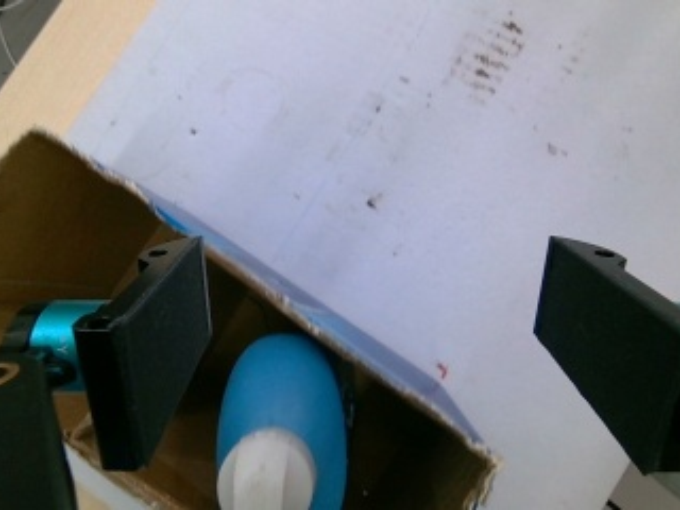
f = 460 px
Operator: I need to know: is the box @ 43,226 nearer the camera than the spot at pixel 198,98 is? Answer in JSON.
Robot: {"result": true}
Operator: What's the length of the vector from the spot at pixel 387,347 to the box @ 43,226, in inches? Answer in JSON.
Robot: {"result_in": 9.3}
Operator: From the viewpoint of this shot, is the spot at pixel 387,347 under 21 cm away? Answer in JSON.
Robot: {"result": false}
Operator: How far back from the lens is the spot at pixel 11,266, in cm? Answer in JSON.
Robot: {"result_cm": 24.7}
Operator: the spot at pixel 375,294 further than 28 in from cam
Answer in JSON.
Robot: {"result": false}
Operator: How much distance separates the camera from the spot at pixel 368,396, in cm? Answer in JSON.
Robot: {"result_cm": 33.7}
